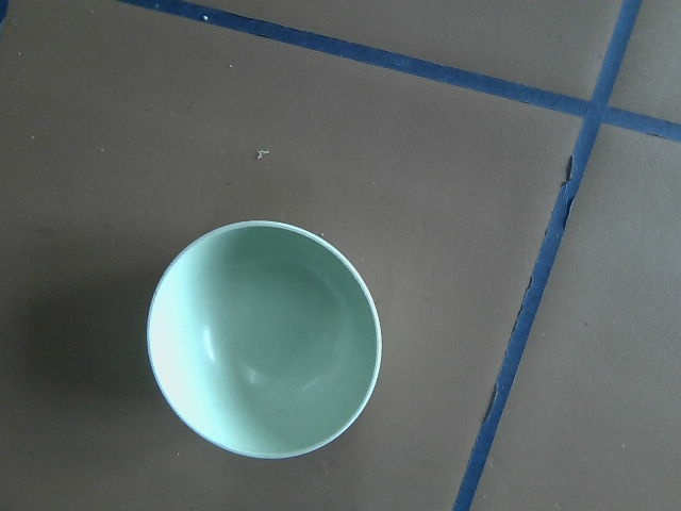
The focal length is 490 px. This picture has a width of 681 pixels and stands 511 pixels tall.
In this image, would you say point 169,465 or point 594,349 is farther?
point 169,465

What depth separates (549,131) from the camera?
29.5 centimetres

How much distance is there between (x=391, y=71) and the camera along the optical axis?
0.997ft

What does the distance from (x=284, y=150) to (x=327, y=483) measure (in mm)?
225

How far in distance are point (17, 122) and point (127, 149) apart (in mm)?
83

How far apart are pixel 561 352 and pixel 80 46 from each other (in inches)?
14.60

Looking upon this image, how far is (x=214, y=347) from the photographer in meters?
0.316

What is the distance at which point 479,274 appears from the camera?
0.307 meters

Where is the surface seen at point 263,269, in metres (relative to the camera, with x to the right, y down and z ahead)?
(-0.049, 0.010, 0.310)

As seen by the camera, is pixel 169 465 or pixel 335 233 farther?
pixel 169 465

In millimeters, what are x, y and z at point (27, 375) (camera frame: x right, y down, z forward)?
(-226, 87, 352)

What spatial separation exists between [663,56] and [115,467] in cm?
44.3

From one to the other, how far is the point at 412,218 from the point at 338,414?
0.414ft

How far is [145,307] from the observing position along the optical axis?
33.6 cm

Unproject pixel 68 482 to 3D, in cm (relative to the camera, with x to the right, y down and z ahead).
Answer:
(-19.8, 16.6, 35.5)

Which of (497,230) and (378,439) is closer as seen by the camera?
(497,230)

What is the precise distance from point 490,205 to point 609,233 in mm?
72

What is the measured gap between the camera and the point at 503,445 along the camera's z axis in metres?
0.314

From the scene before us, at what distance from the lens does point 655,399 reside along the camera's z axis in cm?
30.0

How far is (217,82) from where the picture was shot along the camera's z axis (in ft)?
1.046

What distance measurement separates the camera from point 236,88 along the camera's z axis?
318 mm
